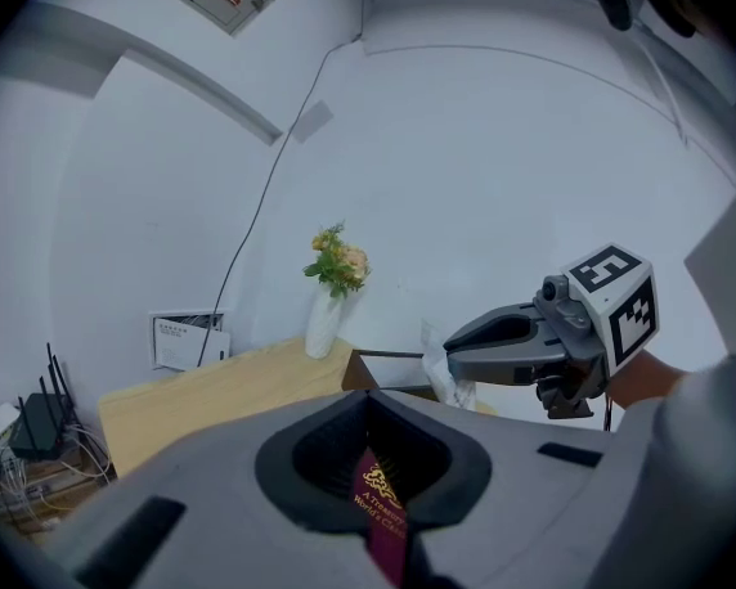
Measured from the camera, point (x=396, y=396) sits behind point (x=438, y=416) by 2.5 cm.
Measured from the camera, point (x=232, y=194) sits behind point (x=354, y=262) by 13.0 cm.
Measured from the camera, point (x=266, y=248) sits behind point (x=506, y=208) by 31.3 cm.
Going straight from point (x=506, y=208) to point (x=438, y=416) covers 58.0 cm.
Point (x=505, y=212) sits 44.4 cm from the camera.
The estimated distance from point (x=266, y=248) to point (x=354, y=262) is 51.4 cm.
